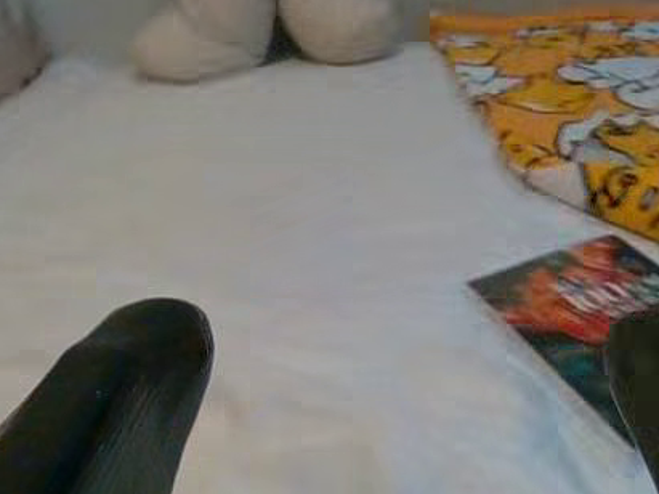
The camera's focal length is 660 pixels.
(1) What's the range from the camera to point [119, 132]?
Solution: 92.5 cm
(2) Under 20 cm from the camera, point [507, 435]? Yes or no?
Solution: no
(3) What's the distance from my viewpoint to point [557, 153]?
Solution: 68.7 cm
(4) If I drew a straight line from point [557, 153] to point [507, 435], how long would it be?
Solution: 41.8 cm
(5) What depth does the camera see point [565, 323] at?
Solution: 43.9 cm
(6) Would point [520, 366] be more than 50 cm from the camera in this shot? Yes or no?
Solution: no
